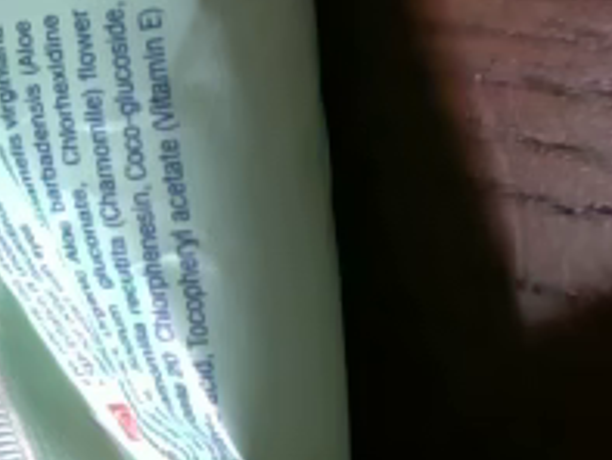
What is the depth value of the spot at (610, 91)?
6.5 cm or so.
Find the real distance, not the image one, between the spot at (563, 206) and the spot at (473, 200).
roughly 0.7 cm
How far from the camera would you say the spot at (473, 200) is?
Roughly 7.5 cm from the viewpoint.
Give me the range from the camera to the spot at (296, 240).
Estimated at 7.0 cm.
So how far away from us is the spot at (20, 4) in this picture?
Looks like 7.0 cm.
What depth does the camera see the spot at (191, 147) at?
I'd estimate 6.8 cm.
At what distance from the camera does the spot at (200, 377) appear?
It's about 7.1 cm away.
